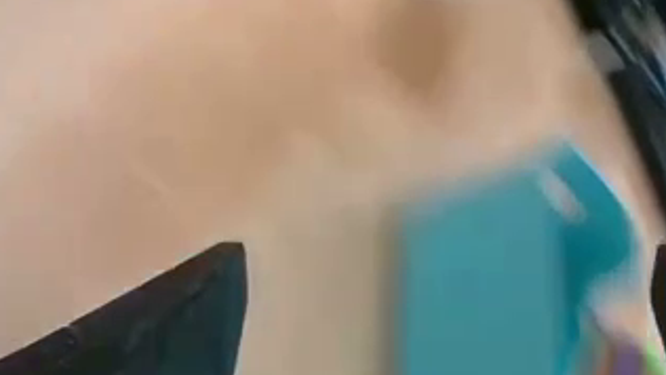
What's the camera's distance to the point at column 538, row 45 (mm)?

around 438 millimeters

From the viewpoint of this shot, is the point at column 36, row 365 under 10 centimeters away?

yep

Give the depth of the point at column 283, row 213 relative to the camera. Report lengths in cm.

around 20.5 centimeters

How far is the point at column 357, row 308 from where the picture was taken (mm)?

around 225 millimeters

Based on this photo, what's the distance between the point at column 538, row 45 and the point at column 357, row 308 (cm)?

around 28.2 centimeters

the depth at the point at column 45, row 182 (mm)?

around 146 millimeters

